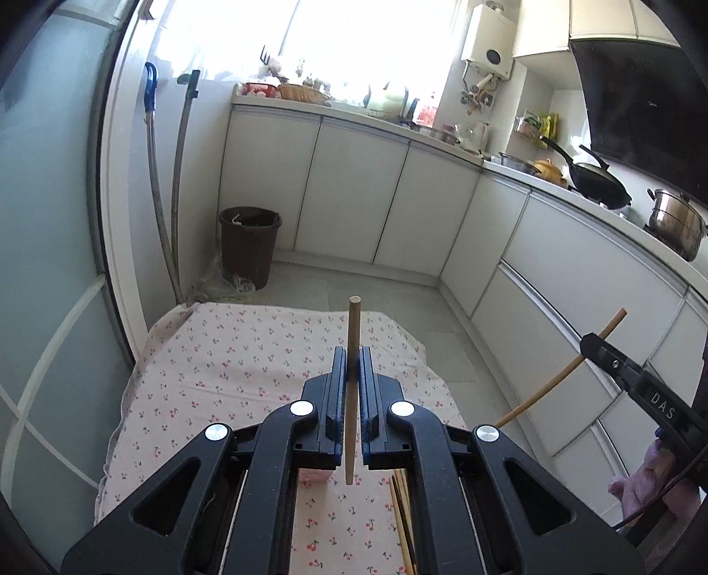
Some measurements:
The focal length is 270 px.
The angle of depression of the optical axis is 31 degrees.
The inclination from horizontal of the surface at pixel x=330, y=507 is 0 degrees.
